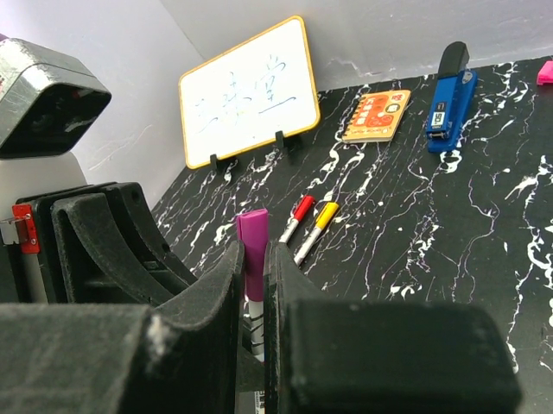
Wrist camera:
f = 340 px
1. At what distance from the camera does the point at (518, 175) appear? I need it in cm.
34.8
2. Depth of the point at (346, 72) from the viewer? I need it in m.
0.628
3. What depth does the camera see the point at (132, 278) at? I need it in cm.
14.8
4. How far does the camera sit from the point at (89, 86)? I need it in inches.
5.5
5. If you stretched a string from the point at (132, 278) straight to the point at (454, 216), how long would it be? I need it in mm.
327
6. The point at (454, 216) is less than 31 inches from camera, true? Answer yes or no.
yes
